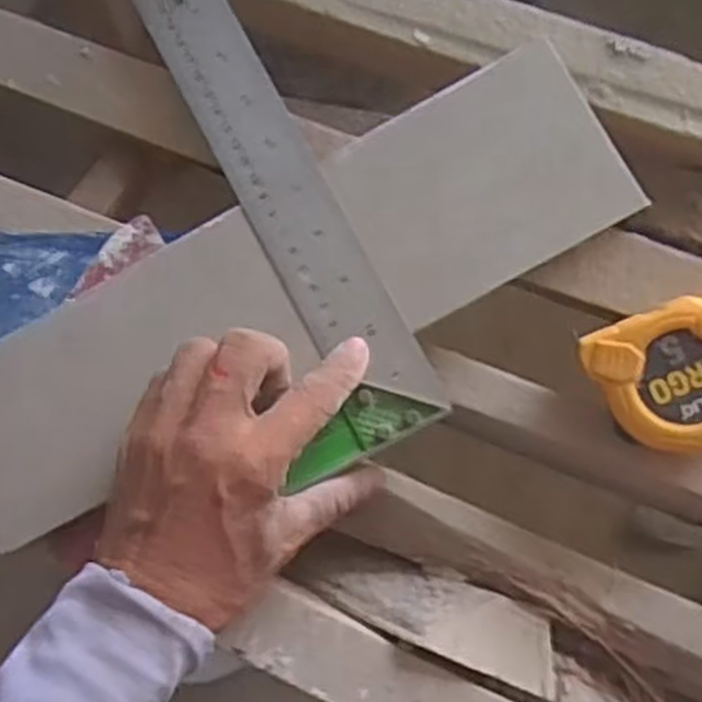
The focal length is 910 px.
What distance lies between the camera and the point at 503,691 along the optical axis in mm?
425

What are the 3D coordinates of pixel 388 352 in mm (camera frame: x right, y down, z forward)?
(17, 1, 418)

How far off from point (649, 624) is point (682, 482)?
6.8cm

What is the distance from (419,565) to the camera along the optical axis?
46.1 cm

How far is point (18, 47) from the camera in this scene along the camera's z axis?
46.2cm

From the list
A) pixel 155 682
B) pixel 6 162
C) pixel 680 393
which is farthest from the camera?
pixel 6 162

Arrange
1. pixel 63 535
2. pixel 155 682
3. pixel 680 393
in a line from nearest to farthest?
pixel 155 682, pixel 680 393, pixel 63 535

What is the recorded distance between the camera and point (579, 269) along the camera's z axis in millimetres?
423

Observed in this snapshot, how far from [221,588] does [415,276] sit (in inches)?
6.44

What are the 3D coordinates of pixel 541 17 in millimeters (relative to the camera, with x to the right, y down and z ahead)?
(93, -162, 445)

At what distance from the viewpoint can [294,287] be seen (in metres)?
0.424

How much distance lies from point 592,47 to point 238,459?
260 mm

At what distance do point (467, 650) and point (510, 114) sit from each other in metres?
0.249

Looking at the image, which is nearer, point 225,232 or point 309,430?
point 309,430

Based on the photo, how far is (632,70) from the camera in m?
0.437

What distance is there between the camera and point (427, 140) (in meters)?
0.428

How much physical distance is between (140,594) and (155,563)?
13mm

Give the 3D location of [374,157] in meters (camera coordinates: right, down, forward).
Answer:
(0.011, -0.091, 0.428)

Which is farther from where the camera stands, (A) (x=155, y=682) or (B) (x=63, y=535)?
(B) (x=63, y=535)

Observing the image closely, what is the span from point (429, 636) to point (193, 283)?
198 millimetres

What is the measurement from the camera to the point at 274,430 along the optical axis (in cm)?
36.3

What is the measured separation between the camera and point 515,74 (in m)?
0.422

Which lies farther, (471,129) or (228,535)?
(471,129)
